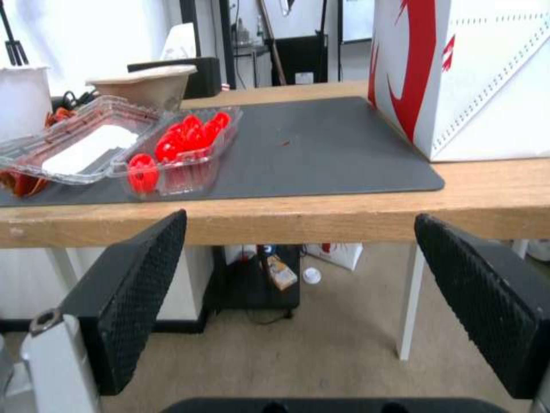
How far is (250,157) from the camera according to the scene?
13.22 inches

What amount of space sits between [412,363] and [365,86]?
0.782 meters

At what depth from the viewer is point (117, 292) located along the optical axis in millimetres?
82

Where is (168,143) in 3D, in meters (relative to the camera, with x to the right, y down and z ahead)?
(-0.125, -0.054, 0.315)

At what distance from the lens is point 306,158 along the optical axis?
0.317m

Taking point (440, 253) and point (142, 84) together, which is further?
point (142, 84)

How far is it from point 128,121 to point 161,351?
3.041ft

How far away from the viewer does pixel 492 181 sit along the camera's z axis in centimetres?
23.8

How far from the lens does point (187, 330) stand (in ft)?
3.872

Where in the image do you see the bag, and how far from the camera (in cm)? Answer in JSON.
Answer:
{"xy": [487, 74], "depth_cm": 25.2}

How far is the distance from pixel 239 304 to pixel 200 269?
20.6cm

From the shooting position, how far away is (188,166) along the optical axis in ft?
0.816

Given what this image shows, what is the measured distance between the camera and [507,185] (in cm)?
23.0

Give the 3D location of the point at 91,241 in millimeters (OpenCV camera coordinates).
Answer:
(-175, 24, 258)

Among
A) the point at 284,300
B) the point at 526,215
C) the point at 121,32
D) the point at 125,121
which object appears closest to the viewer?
the point at 526,215

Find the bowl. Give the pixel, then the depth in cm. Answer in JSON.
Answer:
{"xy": [143, 86], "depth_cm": 50.0}

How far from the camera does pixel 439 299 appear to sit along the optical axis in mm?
1239

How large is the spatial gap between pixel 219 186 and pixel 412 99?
0.754 ft

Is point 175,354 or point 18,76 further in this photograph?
point 175,354
